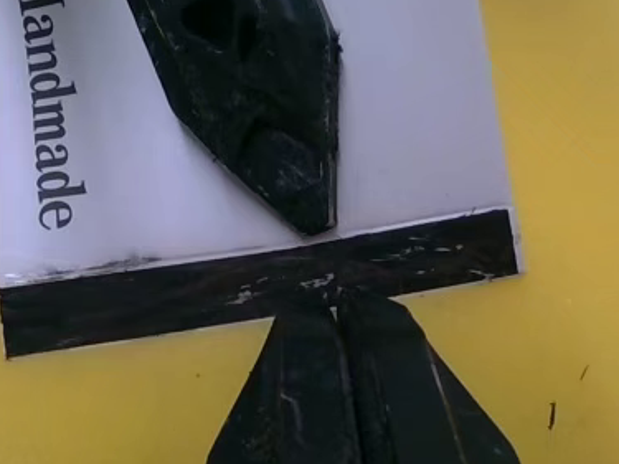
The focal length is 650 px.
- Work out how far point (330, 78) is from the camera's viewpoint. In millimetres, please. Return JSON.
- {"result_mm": 106}
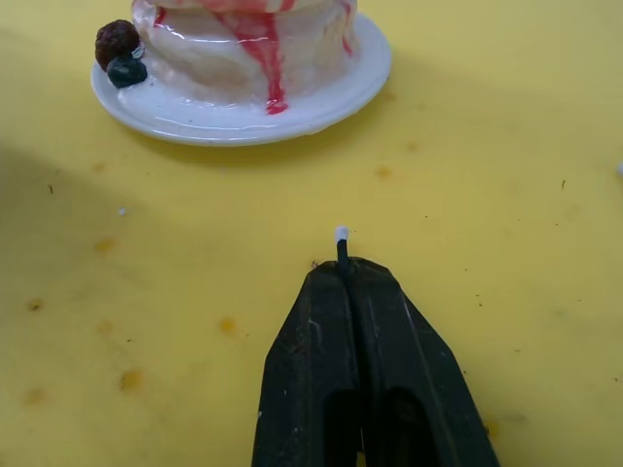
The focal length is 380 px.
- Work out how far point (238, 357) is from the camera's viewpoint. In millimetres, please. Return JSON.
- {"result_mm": 95}
